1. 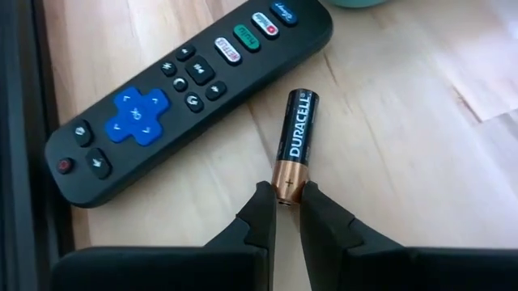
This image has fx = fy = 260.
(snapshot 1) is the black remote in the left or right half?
left
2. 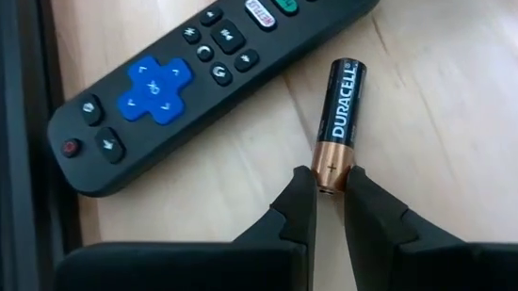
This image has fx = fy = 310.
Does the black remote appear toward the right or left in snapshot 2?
left
